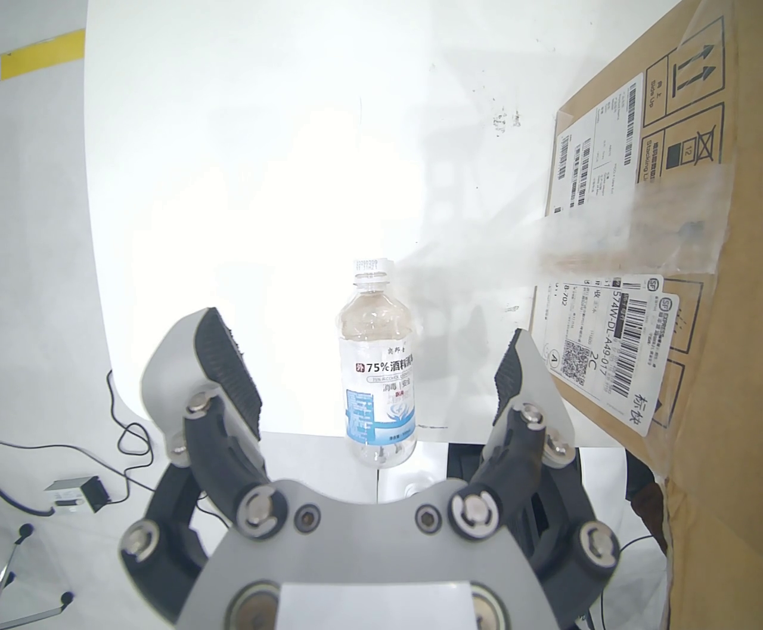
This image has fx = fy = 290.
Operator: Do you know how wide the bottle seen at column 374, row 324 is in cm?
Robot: Approx. 5.7 cm.
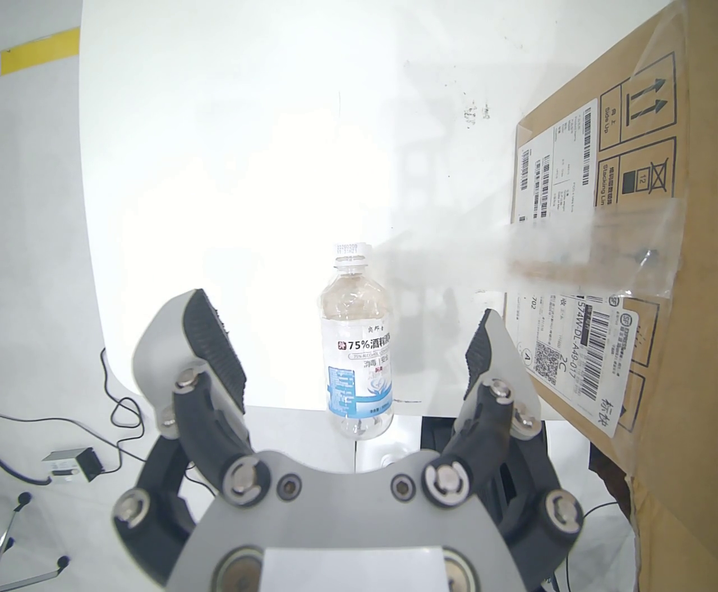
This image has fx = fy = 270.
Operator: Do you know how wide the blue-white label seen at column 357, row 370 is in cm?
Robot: Approx. 5.5 cm.
